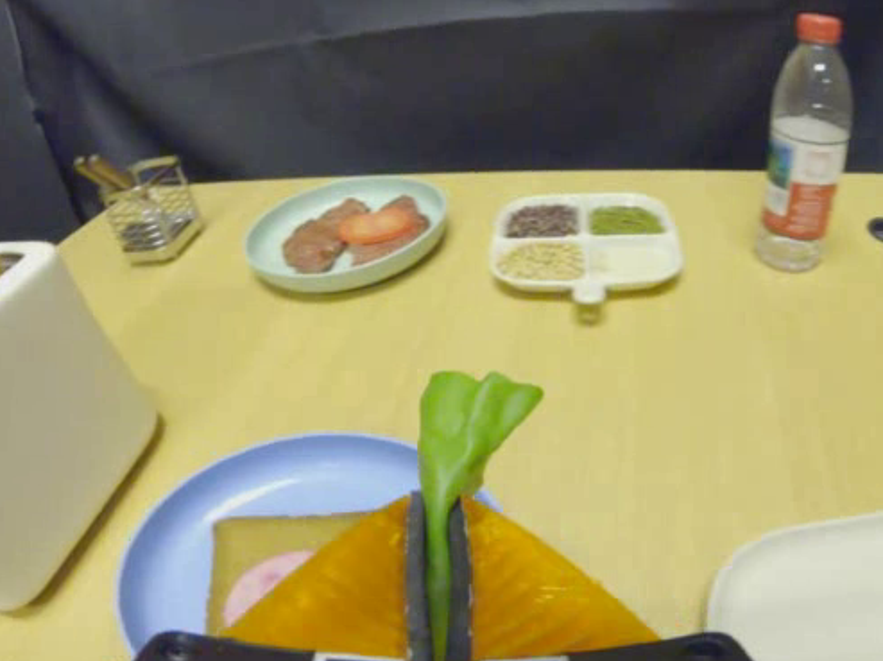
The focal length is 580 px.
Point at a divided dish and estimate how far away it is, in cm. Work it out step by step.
Location: (586, 244)
Opposite edges: (489, 254), (682, 244)
Size in the image = √((682 − 489)² + (254 − 244)²) = 193 px
Actual size ≈ 16.8 cm
Depth = focal length × actual size / size in the image = 580 × 16.8 / 193 = 50.5 cm
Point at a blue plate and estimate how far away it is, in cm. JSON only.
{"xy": [196, 527], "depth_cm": 24.7}
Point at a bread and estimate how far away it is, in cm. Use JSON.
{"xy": [267, 563], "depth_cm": 21.6}
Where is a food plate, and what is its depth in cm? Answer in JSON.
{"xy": [348, 230], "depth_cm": 55.4}
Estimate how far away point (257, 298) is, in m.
0.502
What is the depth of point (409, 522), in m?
0.122
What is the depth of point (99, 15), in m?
0.753
